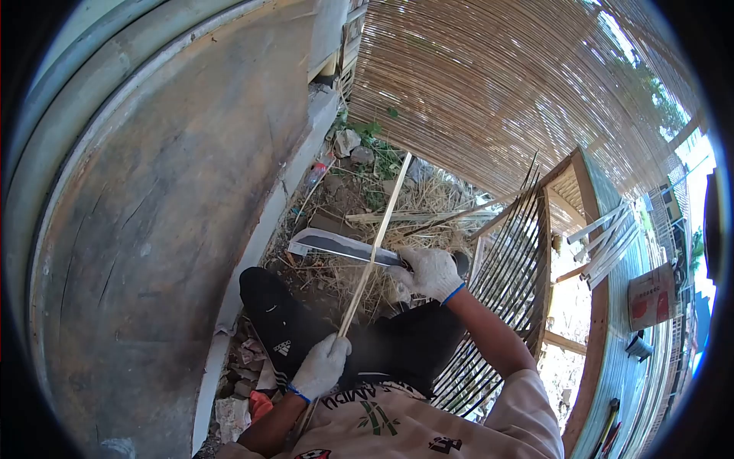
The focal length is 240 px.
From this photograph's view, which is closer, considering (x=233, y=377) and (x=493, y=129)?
(x=233, y=377)

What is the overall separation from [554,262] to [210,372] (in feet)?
6.502

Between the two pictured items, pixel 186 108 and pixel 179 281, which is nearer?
pixel 186 108

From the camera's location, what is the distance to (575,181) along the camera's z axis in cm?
65.7

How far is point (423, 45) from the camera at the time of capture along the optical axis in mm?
760

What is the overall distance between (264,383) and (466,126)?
1.435 m

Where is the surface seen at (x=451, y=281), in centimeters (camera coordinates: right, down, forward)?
(17.2, 10.9, 43.1)

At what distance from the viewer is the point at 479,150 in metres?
1.090

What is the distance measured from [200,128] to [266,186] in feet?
1.406

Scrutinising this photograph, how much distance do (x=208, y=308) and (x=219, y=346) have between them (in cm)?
22.6

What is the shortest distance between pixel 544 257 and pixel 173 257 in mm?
998

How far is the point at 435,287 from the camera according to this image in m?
0.435

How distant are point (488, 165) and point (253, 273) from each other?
4.075 feet

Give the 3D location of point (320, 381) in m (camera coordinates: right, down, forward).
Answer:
(-0.071, 0.251, 0.316)

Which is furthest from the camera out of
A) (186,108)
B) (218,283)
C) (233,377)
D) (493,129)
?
(493,129)

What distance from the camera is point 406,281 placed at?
45.3 cm

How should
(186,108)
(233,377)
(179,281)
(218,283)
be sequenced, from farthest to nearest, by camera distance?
1. (233,377)
2. (218,283)
3. (179,281)
4. (186,108)

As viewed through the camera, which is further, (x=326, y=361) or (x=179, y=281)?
(x=179, y=281)

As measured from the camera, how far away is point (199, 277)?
0.466m

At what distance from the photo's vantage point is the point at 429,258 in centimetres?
44.0

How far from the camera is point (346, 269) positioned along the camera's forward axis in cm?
99.9

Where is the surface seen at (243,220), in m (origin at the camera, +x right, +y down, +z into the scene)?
(-0.369, -0.017, 0.657)

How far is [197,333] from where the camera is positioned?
47.2cm
